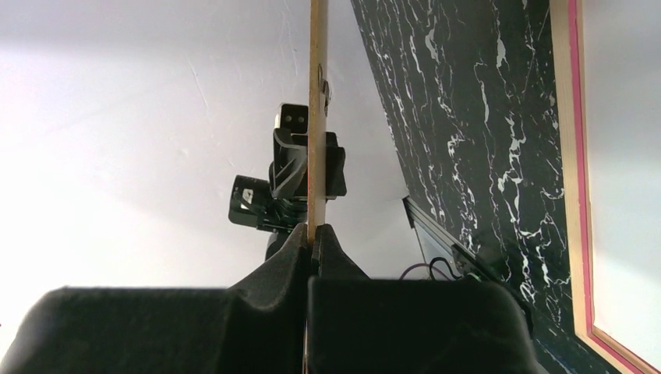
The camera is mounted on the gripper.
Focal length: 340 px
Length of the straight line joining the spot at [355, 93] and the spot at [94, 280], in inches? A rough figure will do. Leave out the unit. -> 28
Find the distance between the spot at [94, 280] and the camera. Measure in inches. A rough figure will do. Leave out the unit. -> 29
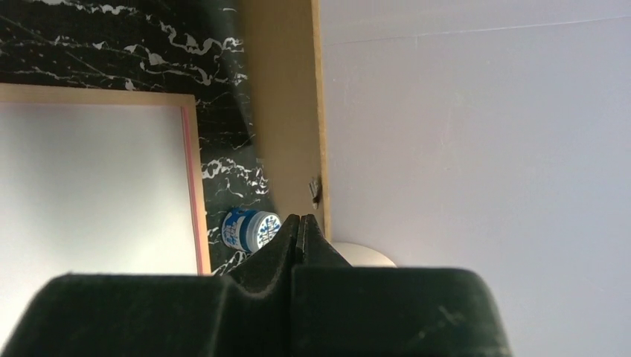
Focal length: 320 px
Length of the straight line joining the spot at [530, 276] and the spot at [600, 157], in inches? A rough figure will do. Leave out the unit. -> 8
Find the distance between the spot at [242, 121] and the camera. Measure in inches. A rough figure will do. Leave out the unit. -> 20
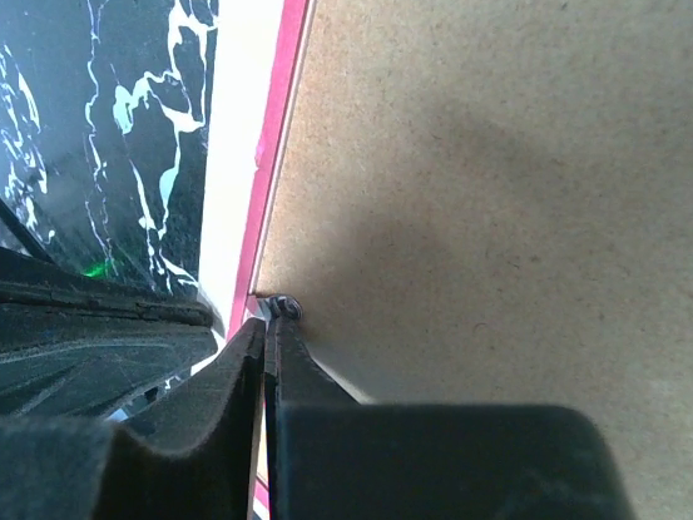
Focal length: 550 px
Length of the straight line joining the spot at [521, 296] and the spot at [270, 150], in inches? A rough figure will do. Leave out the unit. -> 2
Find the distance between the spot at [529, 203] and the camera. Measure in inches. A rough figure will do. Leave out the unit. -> 3
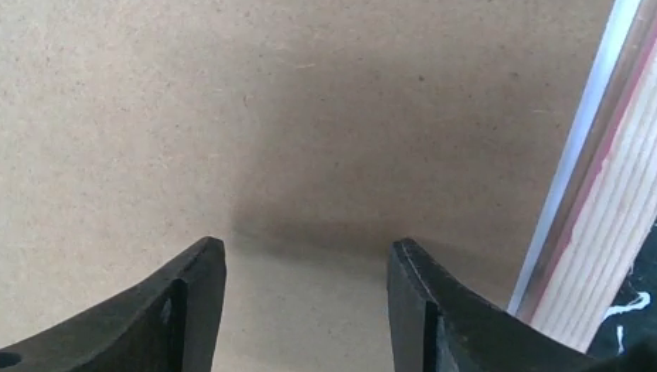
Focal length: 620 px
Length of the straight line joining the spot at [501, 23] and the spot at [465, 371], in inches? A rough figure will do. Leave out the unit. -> 3
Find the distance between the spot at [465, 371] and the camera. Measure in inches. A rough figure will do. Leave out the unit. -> 3
